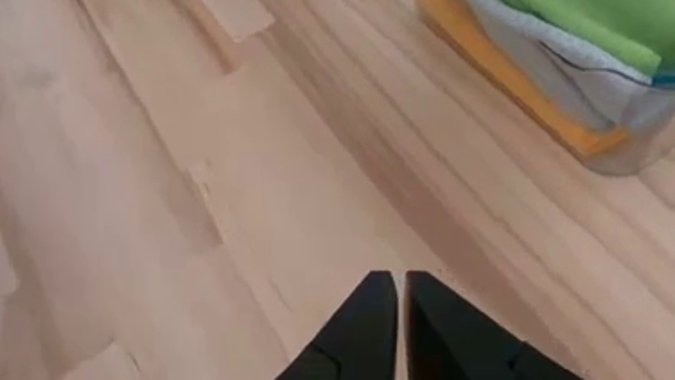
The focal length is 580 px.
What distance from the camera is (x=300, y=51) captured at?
0.491m

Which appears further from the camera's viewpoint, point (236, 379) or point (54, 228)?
point (54, 228)

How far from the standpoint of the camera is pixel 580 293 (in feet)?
1.156

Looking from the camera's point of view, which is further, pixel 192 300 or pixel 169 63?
pixel 169 63

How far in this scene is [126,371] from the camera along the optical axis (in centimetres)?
37.4

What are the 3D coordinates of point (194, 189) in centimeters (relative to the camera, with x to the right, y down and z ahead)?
(-10.7, -0.1, 43.8)

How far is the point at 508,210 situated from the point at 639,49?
126mm

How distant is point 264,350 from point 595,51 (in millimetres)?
265

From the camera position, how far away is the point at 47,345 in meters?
0.393

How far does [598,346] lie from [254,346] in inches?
8.22

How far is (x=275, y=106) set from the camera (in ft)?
1.527

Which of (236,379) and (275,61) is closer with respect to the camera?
(236,379)

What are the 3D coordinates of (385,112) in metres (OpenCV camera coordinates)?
(0.037, -0.060, 0.445)

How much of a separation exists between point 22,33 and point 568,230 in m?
0.518

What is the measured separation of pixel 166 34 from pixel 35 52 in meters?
0.127

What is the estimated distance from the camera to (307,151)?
1.438 ft

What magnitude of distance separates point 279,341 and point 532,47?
243 millimetres

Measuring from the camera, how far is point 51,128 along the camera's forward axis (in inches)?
19.37

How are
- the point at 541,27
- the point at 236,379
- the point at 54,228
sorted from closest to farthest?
the point at 541,27 → the point at 236,379 → the point at 54,228

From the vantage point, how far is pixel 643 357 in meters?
0.328

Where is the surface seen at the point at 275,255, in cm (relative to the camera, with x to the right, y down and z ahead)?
(-4.2, 4.5, 39.9)

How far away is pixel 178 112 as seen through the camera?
47.8 centimetres

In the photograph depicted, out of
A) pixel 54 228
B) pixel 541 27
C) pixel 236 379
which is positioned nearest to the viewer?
pixel 541 27
